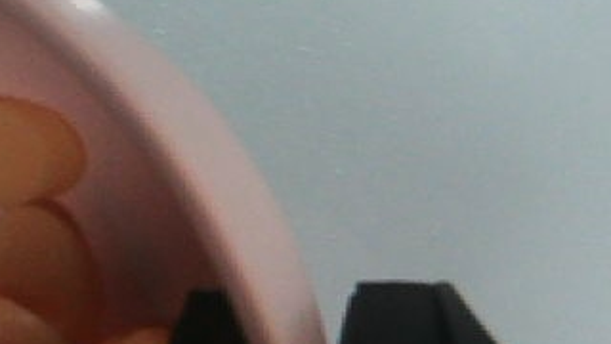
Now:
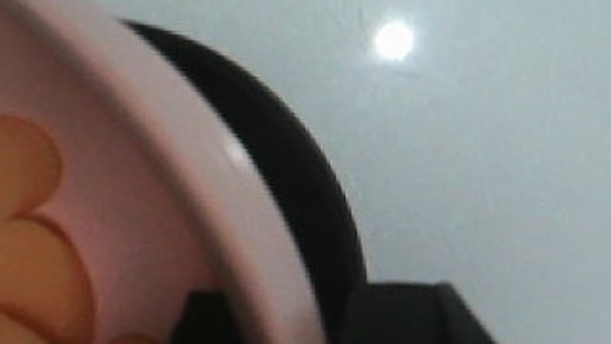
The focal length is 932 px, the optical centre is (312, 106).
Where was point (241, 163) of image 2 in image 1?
moved
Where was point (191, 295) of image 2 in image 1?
on the gripper
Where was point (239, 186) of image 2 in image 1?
moved
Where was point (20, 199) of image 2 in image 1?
moved
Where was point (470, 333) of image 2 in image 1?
on the gripper
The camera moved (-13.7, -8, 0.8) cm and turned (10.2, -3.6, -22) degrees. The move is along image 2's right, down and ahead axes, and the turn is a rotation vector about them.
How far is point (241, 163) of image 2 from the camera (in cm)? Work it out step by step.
Match in image 1: it moved, so can't triangulate
Estimated depth ~ 12.9 cm
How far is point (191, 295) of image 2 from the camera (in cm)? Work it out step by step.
Match in image 1: it moves with the camera, so can't triangulate
Estimated depth ~ 11.5 cm
